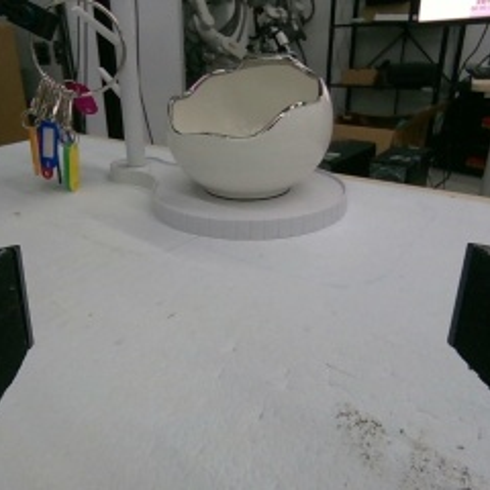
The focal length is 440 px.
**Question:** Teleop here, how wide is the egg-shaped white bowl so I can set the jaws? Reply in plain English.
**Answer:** My estimate is 12.4 cm.

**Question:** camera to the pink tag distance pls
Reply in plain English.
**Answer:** Maybe 43.0 cm.

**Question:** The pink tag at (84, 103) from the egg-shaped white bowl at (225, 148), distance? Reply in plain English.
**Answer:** The distance is about 18.4 cm.

